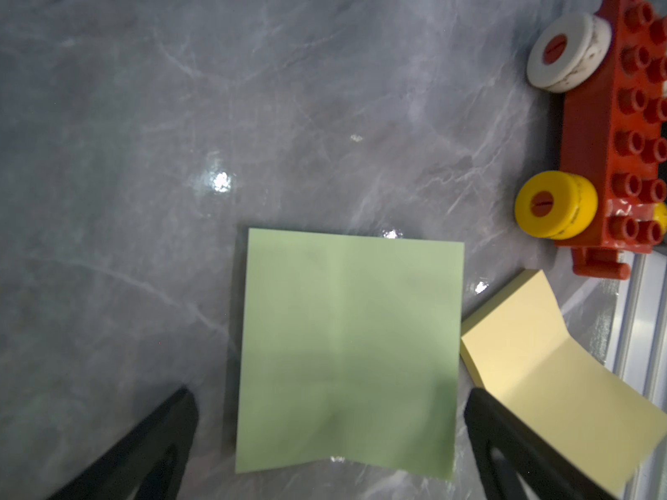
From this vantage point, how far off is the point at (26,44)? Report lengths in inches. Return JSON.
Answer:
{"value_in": 3.3}
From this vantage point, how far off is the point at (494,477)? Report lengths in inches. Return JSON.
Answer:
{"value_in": 3.3}
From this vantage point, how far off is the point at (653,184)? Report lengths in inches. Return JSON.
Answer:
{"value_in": 4.5}
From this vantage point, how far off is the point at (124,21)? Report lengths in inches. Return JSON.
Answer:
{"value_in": 3.5}
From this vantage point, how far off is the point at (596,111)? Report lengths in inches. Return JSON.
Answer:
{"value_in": 4.6}
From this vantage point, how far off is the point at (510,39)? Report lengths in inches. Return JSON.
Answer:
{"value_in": 5.2}
